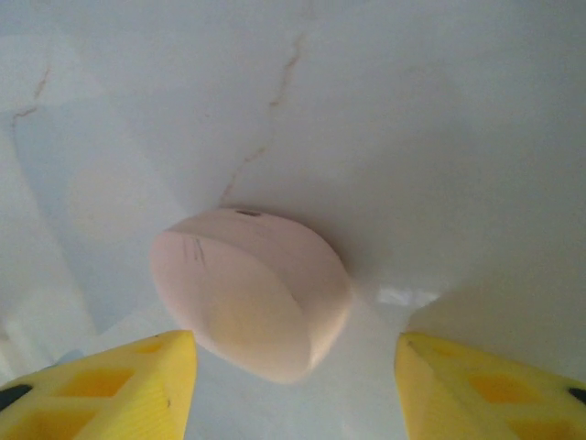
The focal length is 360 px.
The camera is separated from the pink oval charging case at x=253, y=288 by 3.1 inches.
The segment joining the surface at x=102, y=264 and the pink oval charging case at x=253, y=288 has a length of 5.8 inches.
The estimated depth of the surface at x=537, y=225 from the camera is 2.5 inches.
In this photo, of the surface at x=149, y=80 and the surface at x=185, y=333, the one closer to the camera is the surface at x=185, y=333.
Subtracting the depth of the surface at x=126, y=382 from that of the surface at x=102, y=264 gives 5.0 inches.
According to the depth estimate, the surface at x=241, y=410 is 6.4 inches from the camera.
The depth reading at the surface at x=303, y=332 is 3.0 inches.
